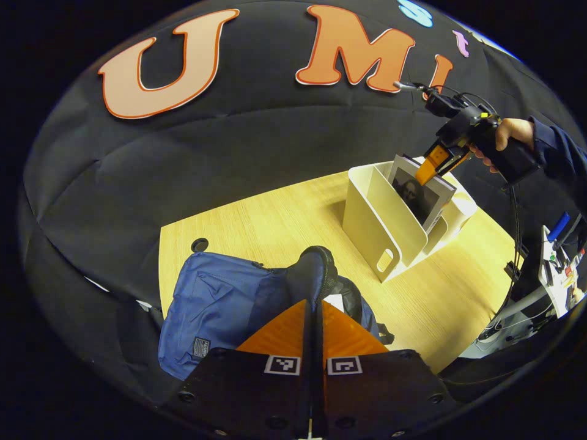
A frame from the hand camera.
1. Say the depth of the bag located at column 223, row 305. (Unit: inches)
12.1
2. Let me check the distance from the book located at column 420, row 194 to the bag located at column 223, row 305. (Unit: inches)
18.7
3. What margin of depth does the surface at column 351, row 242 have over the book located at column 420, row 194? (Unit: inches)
6.4
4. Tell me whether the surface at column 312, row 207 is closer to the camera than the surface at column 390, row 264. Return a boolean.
False
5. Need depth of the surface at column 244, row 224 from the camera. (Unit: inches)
23.1
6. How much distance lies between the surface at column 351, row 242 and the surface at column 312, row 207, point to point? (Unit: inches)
7.3
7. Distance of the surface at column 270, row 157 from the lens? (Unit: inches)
21.8
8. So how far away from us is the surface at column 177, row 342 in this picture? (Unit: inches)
9.1
